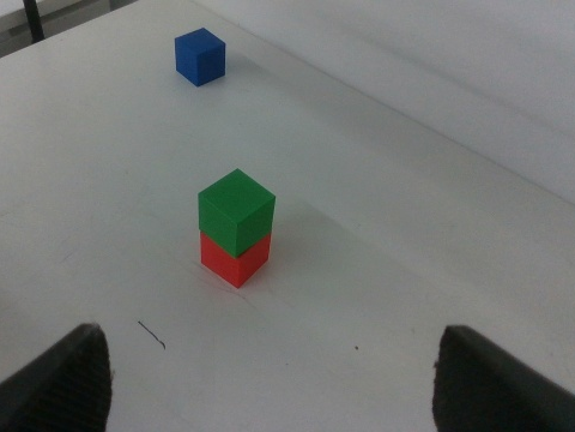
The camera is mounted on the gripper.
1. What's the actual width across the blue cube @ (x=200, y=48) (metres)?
0.066
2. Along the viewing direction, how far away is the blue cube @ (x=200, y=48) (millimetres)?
726
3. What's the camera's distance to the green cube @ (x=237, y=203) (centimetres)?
48.2
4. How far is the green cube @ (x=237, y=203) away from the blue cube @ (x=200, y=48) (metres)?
0.328
